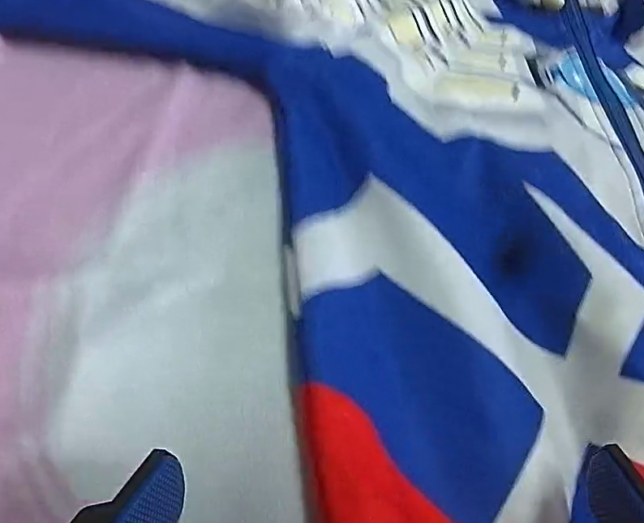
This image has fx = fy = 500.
camera range to point (254,473) = 0.131 m.
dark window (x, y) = Not in view.
the pink sheet at (20,212) camera depth = 0.195 m.
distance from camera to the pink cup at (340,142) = Not visible.
point (567,285) distance from lens = 0.161 m.
